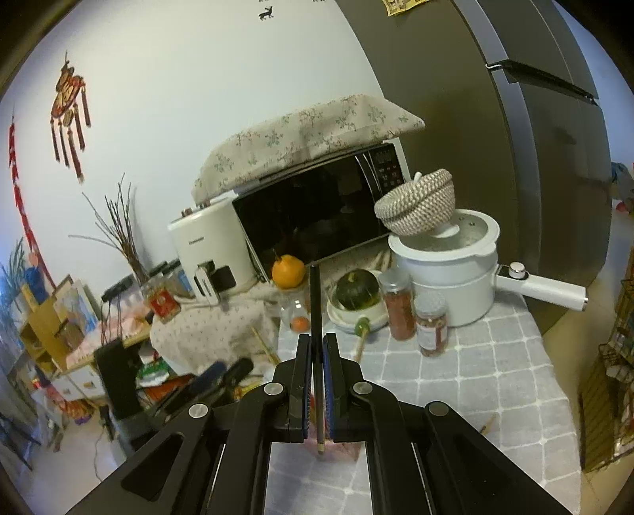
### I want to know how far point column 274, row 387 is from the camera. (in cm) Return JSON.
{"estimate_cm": 8.0}

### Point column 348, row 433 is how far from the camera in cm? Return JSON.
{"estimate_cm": 6.6}

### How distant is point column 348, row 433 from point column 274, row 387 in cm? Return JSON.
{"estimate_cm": 3.1}

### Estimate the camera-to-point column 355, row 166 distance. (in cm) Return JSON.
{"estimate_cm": 56.1}

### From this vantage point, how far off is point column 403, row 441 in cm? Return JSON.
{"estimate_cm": 5.2}

